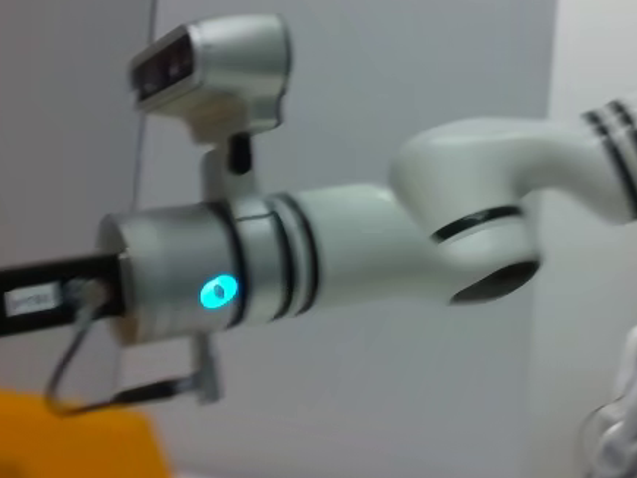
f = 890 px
Can you estimate how far the surface at x=457, y=425 is from the surface at x=18, y=6? 52.6 centimetres
quick check: the surface at x=18, y=6 or the surface at x=327, y=62 closer to cam? the surface at x=18, y=6
how far away is the surface at x=633, y=264 from the camera in this shot 230.1 centimetres
How far is the surface at x=598, y=53 from where the picture was taken? 225.8 centimetres
Tell me how far into the scene the surface at x=472, y=445 sits, measured from the camera. 83.0 centimetres
Would you say the surface at x=425, y=24 sits under 60 centimetres away from the camera? no
Depth reading at the surface at x=457, y=425? 83.3 centimetres
